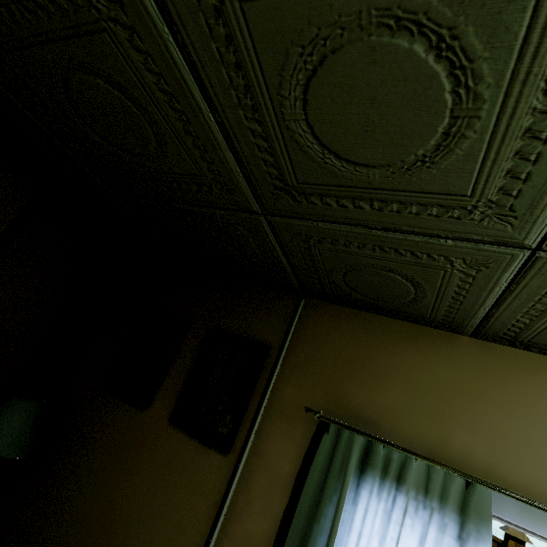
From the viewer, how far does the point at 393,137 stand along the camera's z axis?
0.86 metres

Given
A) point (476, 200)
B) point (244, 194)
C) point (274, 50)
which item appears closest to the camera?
point (274, 50)

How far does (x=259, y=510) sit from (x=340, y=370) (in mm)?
878

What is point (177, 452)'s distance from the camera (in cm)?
194

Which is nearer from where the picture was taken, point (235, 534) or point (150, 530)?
point (235, 534)

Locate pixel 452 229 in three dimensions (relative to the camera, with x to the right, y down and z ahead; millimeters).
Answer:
(606, -148, 1081)

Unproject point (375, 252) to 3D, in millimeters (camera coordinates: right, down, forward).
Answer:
(445, -87, 1381)

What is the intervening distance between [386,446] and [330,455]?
29cm

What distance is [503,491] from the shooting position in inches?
53.9

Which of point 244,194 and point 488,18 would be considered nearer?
point 488,18

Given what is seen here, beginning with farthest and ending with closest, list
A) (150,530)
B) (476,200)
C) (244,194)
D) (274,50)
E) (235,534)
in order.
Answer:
(150,530), (235,534), (244,194), (476,200), (274,50)

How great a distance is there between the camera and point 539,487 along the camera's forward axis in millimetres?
1396

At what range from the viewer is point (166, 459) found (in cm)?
194

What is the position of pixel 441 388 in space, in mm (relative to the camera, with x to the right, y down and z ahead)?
(912, 626, 1695)

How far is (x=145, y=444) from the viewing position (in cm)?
202

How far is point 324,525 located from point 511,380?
1202 mm

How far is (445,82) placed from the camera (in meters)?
0.70

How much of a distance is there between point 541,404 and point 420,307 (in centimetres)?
72

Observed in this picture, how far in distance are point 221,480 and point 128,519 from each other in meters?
0.64

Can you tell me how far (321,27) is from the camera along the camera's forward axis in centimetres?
70

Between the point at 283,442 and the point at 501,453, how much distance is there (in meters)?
1.09

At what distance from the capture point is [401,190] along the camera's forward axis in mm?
1013

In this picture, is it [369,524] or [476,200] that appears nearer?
[476,200]
